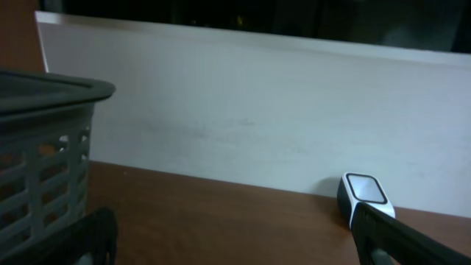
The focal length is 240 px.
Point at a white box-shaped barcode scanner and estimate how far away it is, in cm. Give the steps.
Pixel: (360, 188)
Edge pixels: (338, 203), (383, 191)
Size in pixels = sqrt((383 - 338)^2 + (203 - 191)^2) = 47 px
Physical size ≈ 10.0 cm
Depth = focal length * physical size / size in pixels = 240 * 10.0 / 47 = 51.1 cm
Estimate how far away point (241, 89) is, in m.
0.586
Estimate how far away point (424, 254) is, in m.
0.062
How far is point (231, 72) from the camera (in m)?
0.577
